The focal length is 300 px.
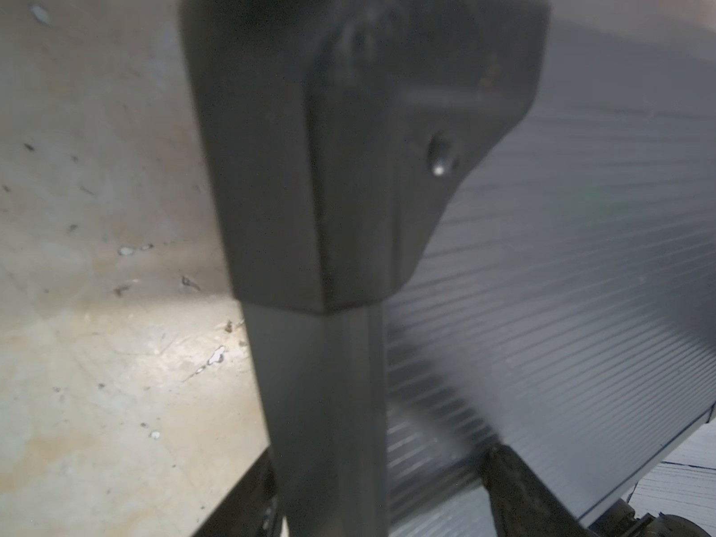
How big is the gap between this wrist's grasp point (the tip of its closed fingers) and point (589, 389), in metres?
0.076

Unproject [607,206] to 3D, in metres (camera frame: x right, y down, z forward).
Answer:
(0.063, -0.015, 0.073)

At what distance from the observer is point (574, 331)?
3.29 inches

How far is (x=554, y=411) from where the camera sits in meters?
0.093

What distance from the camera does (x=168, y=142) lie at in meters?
0.104

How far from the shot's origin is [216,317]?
0.415ft

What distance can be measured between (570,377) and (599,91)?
7.6 cm

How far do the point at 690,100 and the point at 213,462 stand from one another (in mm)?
218

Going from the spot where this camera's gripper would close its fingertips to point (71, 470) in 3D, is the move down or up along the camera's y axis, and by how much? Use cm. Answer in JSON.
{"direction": "down", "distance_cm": 2.3}

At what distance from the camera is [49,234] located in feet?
0.327

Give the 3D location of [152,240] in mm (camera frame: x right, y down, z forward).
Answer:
(-72, -9, 110)

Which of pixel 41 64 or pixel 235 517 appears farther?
pixel 41 64

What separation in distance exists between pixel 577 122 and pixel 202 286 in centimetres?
12.7

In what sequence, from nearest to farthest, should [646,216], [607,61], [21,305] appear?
1. [607,61]
2. [646,216]
3. [21,305]

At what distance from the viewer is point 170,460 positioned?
139mm

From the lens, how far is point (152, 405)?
0.129 m

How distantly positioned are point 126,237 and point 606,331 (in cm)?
16.2

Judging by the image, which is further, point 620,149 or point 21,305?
point 21,305

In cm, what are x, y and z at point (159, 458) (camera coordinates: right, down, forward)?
(-8.8, 7.9, 13.7)

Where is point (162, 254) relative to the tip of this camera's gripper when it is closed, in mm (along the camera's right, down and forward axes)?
(-76, -57, 19)

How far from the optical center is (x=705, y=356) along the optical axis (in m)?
0.142

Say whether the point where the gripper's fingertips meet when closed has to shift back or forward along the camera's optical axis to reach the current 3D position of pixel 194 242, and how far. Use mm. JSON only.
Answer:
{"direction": "forward", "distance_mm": 21}

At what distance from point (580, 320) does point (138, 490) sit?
189mm

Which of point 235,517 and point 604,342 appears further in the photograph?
point 604,342

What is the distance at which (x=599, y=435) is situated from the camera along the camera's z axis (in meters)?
0.116

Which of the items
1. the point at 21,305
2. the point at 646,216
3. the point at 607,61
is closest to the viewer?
the point at 607,61
